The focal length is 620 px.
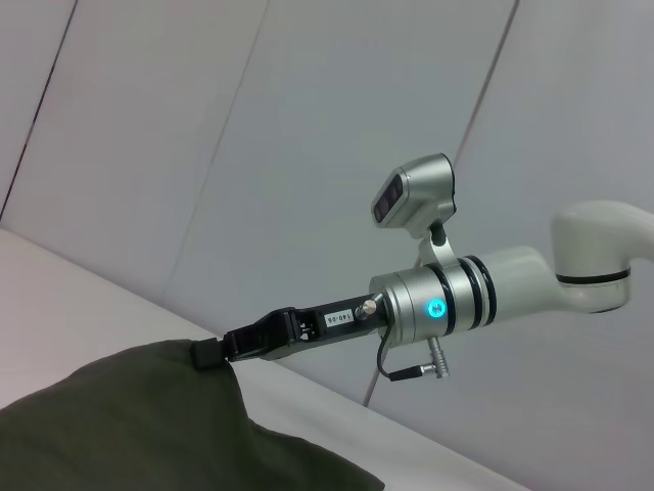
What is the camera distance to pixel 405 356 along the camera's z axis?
87.3 centimetres

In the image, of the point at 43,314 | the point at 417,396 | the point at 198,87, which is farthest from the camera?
the point at 198,87

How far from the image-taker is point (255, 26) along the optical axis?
40.06 inches

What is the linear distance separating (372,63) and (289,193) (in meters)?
0.23

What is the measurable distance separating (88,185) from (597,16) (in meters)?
0.85

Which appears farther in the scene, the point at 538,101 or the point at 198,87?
the point at 198,87

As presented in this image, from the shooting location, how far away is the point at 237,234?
100.0 cm

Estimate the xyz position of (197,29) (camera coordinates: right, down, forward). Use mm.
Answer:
(-208, -373, 1059)

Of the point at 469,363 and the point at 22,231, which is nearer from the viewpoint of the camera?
the point at 469,363

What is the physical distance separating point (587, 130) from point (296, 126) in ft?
1.37

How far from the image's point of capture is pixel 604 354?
77.9 centimetres

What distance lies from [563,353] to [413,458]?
0.791ft

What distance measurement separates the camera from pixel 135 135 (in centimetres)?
109.1

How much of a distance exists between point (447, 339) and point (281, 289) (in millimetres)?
264

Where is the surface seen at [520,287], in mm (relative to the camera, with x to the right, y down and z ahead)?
(161, 31, 504)

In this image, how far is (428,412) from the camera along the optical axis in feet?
2.79

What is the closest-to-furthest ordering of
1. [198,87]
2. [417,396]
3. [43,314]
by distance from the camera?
[43,314]
[417,396]
[198,87]

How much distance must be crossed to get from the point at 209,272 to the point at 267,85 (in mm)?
316

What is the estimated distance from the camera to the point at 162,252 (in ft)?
3.46

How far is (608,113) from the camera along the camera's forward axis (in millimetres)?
804

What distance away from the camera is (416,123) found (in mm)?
901

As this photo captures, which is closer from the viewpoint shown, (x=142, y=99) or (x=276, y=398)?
(x=276, y=398)

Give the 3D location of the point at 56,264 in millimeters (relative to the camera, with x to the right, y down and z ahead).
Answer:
(-439, 24, 1045)
